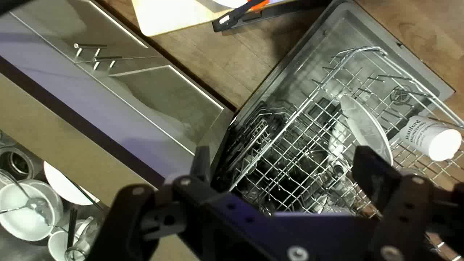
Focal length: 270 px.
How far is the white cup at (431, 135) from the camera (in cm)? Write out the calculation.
Real span ~ 7.8 cm
Edge pixels: (421, 152), (439, 123)
Span in pixels = sqrt((439 - 421)**2 + (152 - 123)**2) = 34 px
Distance = focal length * real span / span in pixels = 270 * 7.8 / 34 = 61.9 cm
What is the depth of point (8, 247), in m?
0.771
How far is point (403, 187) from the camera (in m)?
0.112
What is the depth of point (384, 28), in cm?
97.1
